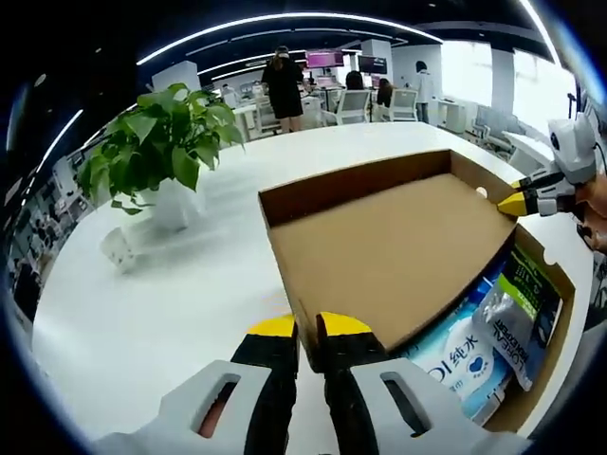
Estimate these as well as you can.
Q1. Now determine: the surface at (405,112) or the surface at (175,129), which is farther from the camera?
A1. The surface at (405,112)

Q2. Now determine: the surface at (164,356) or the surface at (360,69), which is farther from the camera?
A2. The surface at (360,69)

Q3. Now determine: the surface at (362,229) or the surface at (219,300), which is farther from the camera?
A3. The surface at (219,300)

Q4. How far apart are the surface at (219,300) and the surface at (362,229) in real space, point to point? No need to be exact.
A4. 212 mm

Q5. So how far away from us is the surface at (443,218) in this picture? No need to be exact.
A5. 190 mm

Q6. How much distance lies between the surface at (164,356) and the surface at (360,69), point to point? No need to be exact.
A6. 4154 mm

